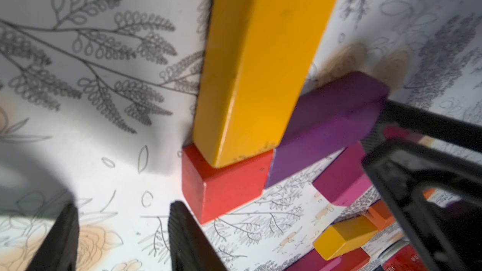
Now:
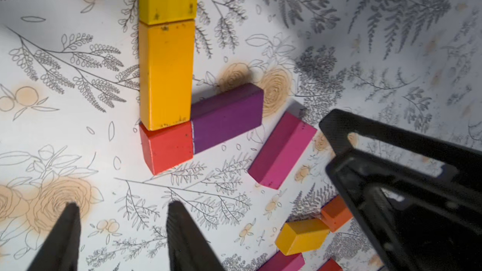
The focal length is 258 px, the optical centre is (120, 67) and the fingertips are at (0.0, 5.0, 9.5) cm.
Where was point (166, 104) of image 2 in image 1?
[252, 125]
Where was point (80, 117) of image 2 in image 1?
[90, 145]
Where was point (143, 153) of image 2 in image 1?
[182, 181]
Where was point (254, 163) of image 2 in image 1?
[323, 173]
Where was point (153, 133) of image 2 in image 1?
[216, 171]
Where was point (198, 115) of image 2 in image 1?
[288, 136]
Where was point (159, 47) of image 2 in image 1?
[268, 23]
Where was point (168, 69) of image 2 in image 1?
[274, 67]
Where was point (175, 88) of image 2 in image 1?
[275, 99]
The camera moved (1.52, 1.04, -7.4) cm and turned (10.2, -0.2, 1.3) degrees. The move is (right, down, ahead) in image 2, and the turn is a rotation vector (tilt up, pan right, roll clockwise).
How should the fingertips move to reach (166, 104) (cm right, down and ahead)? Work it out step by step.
Match in image 1: (252, 125)
Lens distortion: small
With the camera's turn undone = (252, 125) rotated by (-10.2, 0.2, -1.3) degrees = (263, 173)
Shift in x = 263 − 166 = 97 px
Pixels from centre = 263 − 120 = 143 px
Depth = (focal length × move right − pixels from centre × move ahead) ÷ shift = (258 × 1.52 − 143 × (-7.4)) ÷ 97 = (392.16 − (-1058.2)) ÷ 97 = 1450.36 ÷ 97 = 15.0 cm
Right of the camera = (x − centre x) × depth ÷ focal length = (166 − 120) × 15.0 ÷ 258 = 2.7 cm
Down from the camera = (y − centre y) × depth ÷ focal length = (104 − 67) × 15.0 ÷ 258 = 2.2 cm
Offset = (right, down, depth) − fingertips = (2.7, 2.2, 15.0) − (0.0, 5.0, 9.5) = (2.7, -2.8, 5.5) cm
Is that point where the fingertips would close? no
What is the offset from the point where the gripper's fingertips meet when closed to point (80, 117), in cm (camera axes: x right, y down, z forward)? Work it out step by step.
Match in image 1: (90, 145)
Lens distortion: small
With the camera's turn undone = (90, 145) rotated by (-10.2, 0.2, -1.3) degrees = (91, 199)
Shift in y = 199 − 117 = 82 px
Pixels from centre = 199 − 67 = 132 px
Depth = (focal length × move down − pixels from centre × move ahead) ÷ shift = (258 × 1.04 − 132 × (-7.4)) ÷ 82 = (268.32 − (-976.8)) ÷ 82 = 1245.12 ÷ 82 = 15.2 cm
Right of the camera ≈ -2.4 cm
Down from the camera ≈ 2.7 cm
Offset = (right, down, depth) − fingertips = (-2.4, 2.7, 15.2) − (0.0, 5.0, 9.5) = (-2.4, -2.3, 5.7) cm
Is that point where the fingertips would close? no
